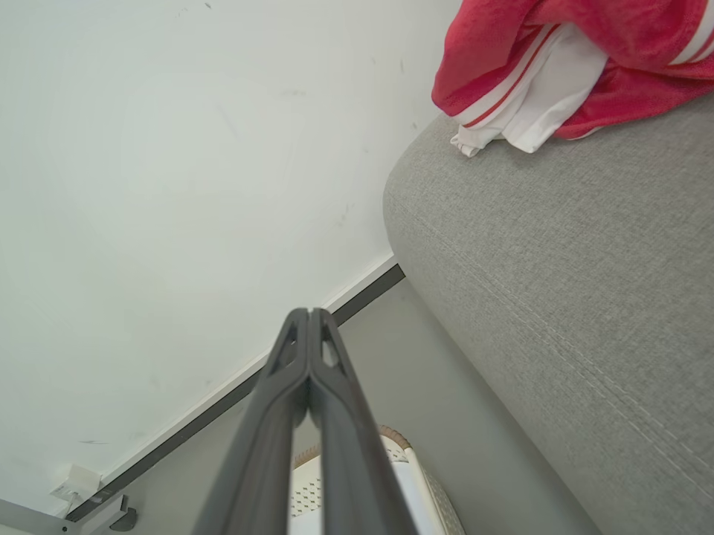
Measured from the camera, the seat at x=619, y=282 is 7.6 in away.
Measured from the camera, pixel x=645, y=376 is 6.7 in away.
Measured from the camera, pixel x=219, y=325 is 29.6 in away.
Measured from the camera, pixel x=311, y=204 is 27.0 in away.
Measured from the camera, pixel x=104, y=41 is 19.1 in away.
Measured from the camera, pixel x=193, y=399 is 32.6 in away.
